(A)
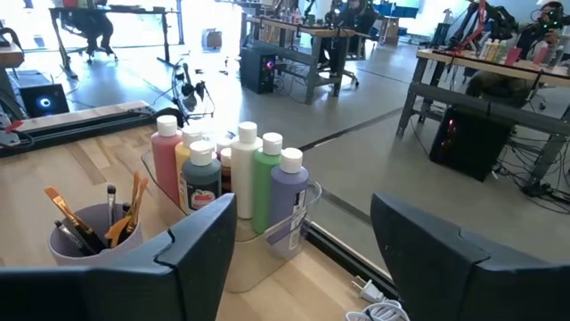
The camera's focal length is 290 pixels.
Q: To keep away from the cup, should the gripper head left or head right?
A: Right
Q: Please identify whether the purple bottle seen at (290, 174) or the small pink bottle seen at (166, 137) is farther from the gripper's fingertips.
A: The small pink bottle
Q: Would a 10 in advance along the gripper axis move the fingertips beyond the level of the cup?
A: Yes
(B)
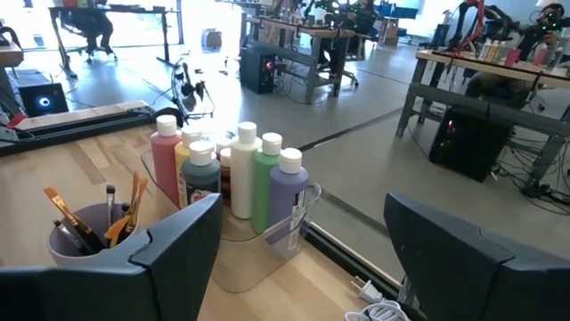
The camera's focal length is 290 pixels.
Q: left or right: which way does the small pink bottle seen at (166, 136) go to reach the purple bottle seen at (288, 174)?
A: Right
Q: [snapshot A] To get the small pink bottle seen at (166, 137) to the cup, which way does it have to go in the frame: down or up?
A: Down
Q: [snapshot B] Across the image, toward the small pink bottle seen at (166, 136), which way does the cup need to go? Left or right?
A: Right
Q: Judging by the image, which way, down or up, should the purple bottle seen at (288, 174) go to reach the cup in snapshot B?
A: Down
